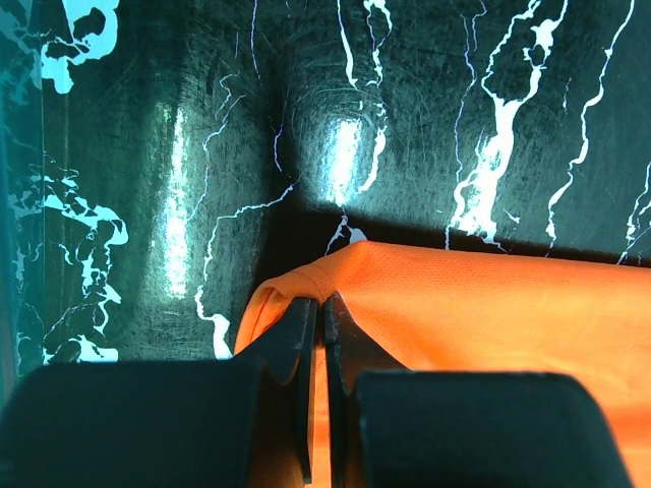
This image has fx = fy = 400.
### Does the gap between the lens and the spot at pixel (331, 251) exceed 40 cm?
No

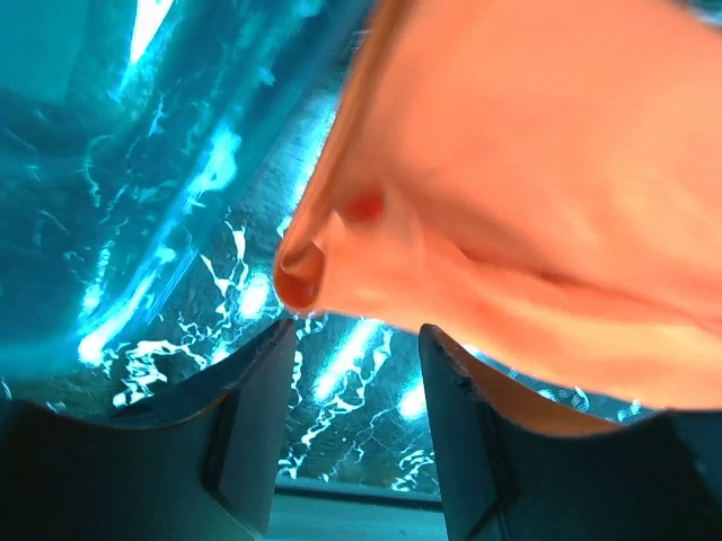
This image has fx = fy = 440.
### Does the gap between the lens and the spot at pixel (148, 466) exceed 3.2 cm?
Yes

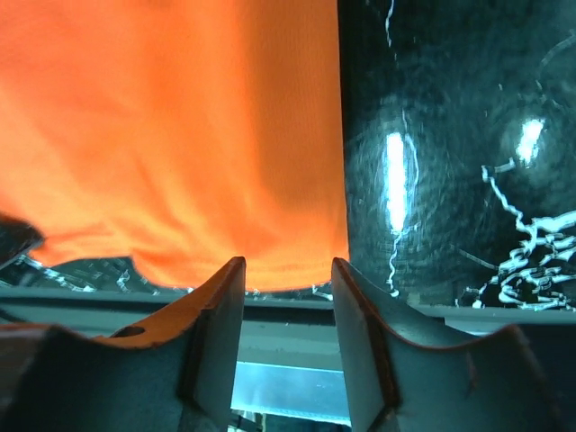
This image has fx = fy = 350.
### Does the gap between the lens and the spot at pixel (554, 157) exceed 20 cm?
No

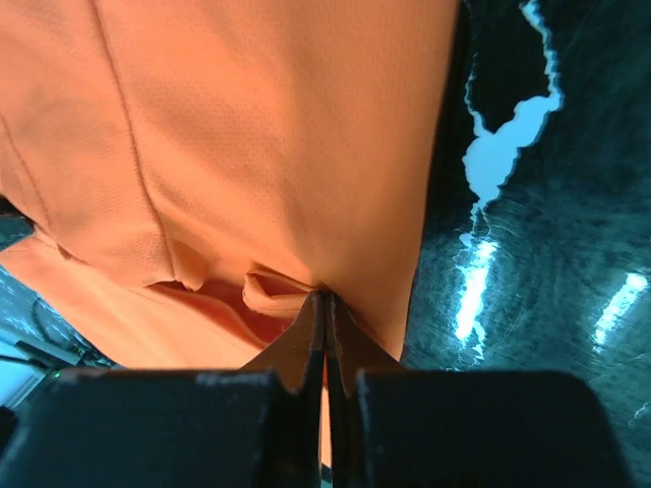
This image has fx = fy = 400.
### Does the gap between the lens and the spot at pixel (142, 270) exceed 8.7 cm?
Yes

